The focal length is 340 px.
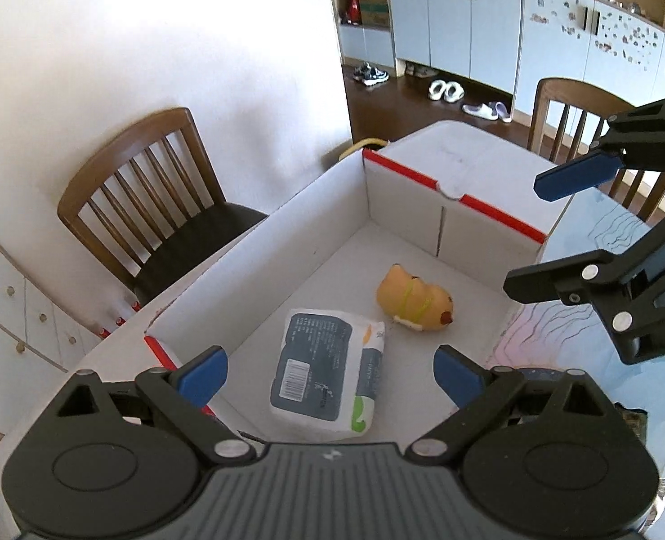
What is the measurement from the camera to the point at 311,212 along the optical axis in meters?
0.328

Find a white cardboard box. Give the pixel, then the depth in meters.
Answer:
(254, 257), 0.297 meters

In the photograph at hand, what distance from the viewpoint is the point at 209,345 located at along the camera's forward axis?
0.301m

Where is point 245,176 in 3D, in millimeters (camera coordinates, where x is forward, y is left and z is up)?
(1131, 306, 332)

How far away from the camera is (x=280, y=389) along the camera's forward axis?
257mm

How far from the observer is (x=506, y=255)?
0.950ft

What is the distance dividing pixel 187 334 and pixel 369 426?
17.4cm

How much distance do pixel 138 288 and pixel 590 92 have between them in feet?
4.460

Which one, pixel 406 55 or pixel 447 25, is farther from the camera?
pixel 406 55

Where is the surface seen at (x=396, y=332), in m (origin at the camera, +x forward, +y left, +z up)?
(0.328, -0.064, -0.062)

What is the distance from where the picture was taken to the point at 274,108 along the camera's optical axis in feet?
3.413

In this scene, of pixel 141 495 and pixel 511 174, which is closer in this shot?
pixel 141 495

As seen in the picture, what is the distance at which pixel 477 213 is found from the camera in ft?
0.927

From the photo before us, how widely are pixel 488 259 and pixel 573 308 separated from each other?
12.7 cm

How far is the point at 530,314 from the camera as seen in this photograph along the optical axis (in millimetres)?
315

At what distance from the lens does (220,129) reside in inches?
37.49

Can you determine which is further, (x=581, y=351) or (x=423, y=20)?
(x=423, y=20)

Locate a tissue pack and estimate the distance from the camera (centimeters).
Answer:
(325, 373), 27.3 centimeters

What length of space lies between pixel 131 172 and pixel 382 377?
870 millimetres
